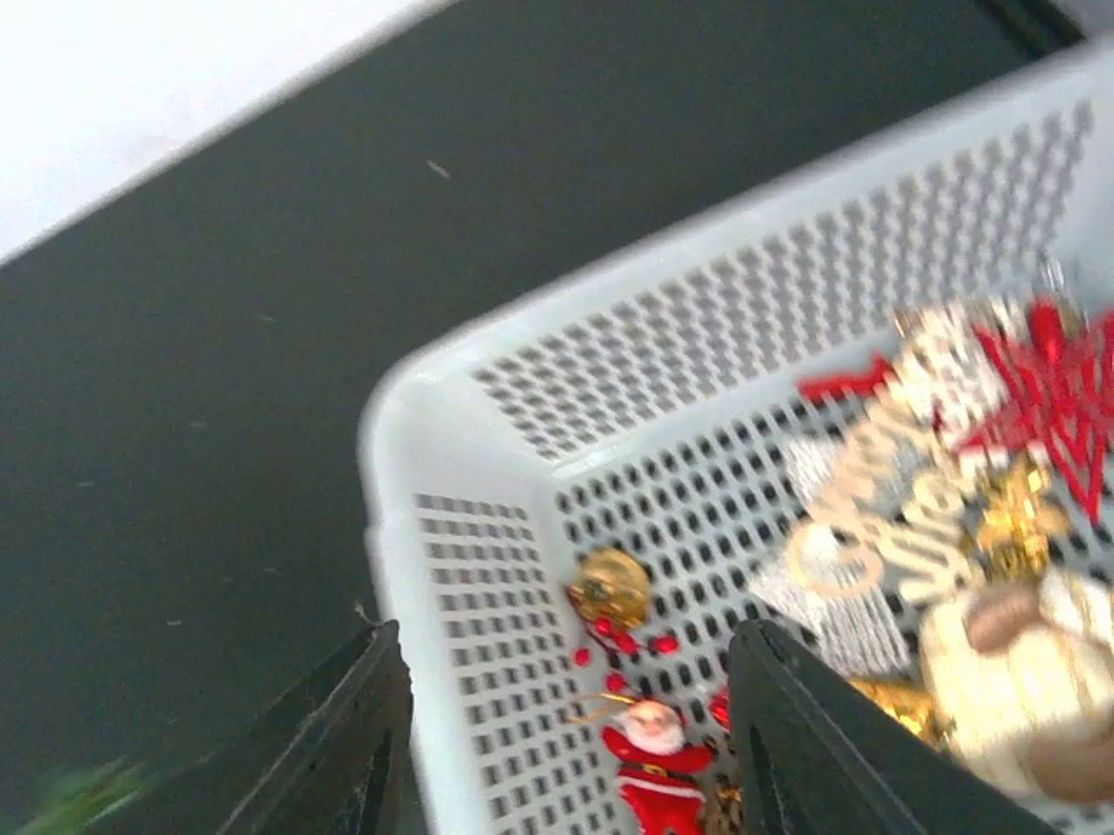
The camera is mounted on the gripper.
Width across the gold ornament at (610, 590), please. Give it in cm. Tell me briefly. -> Around 3.6 cm, I'd say.
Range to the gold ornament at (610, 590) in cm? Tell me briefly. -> 30.4 cm from the camera.
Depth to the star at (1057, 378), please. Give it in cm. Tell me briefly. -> About 28.4 cm.
